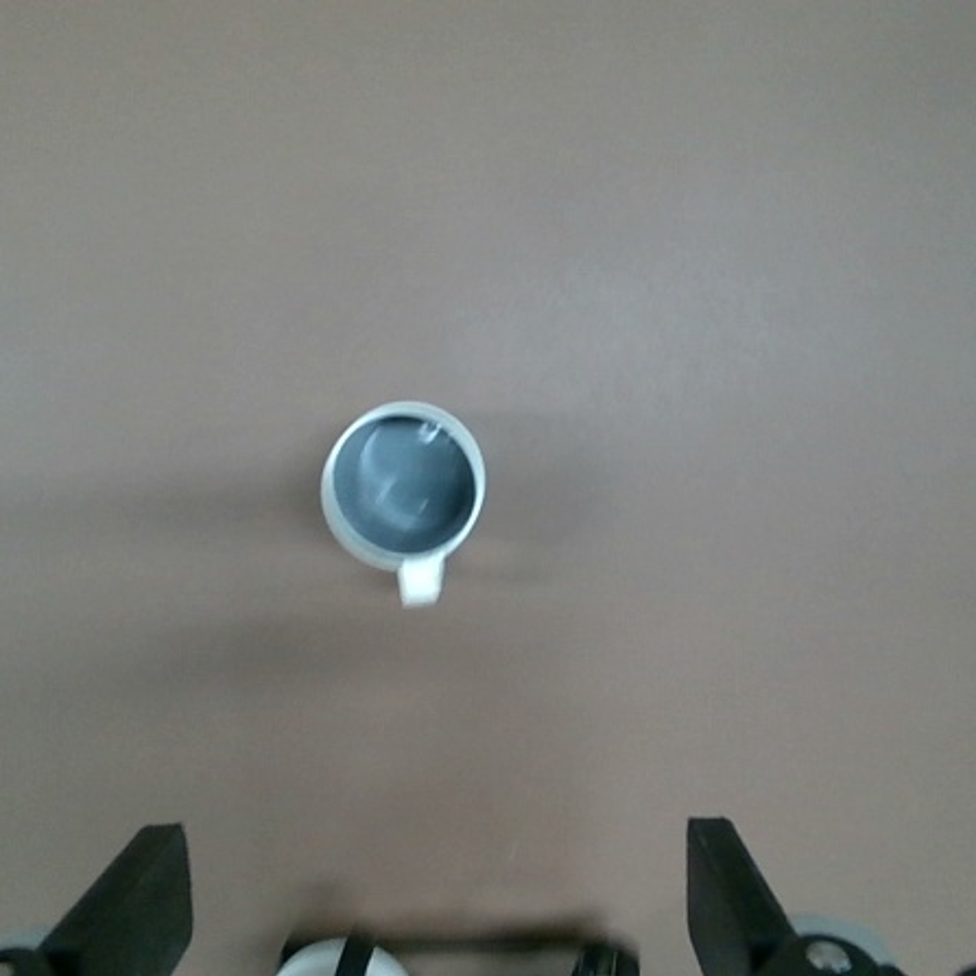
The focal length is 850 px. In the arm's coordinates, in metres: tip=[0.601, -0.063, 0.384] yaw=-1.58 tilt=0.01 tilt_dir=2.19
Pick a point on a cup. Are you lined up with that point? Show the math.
Cup: pixel (405, 470)
Where the gripper would land: (478, 547)
Gap right in the image ≈ -0.042 m
Gap up in the image ≈ 0.052 m
Image right, in the arm's axes = (cos(yaw), sin(yaw)) = (cos(-1.58), sin(-1.58)) = (-0.009, -1.000)
Image up, in the arm's axes = (-sin(yaw), cos(yaw)) = (1.000, -0.009)
Move = gap right × image right + gap up × image up = -0.042 × (-0.009, -1.000) + 0.052 × (1.000, -0.009) = (0.052, 0.042) m
Goal = tip + move = (0.601, -0.063) + (0.052, 0.042) = (0.653, -0.021) m
Length of the move = √(0.052² + 0.042²) = 0.067 m
Lined up (within 0.02 m)? 0.067 ≥ 0.02, so no
